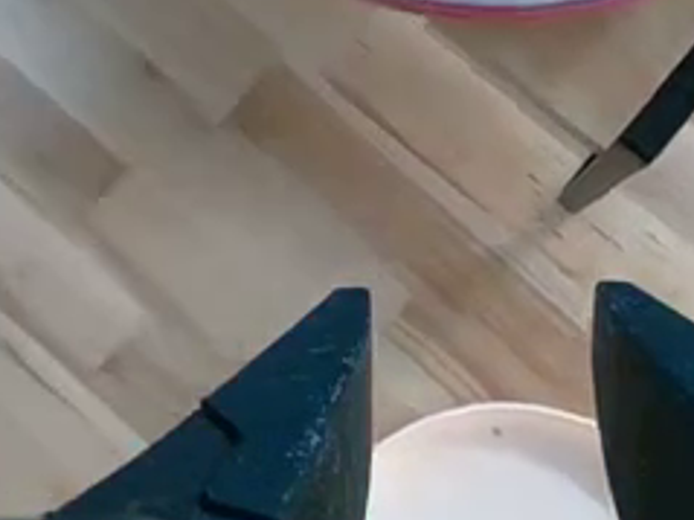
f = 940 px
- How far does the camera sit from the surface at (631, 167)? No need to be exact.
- 25 centimeters
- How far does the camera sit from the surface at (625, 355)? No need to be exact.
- 9 centimeters
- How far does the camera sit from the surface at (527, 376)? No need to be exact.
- 42 centimeters
